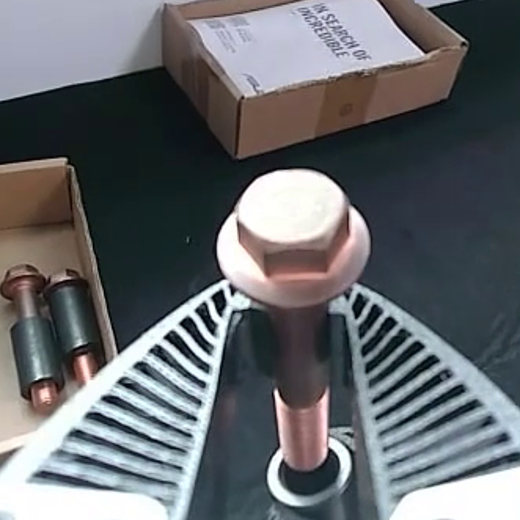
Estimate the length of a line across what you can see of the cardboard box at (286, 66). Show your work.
True span ≈ 20.7 cm
Edge pixels: (179, 85), (460, 37)
Apparent span = √((460 − 179)² + (85 − 37)²) = 285 px
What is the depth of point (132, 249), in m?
0.383
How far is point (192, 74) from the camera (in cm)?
47.6
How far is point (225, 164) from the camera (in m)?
0.447
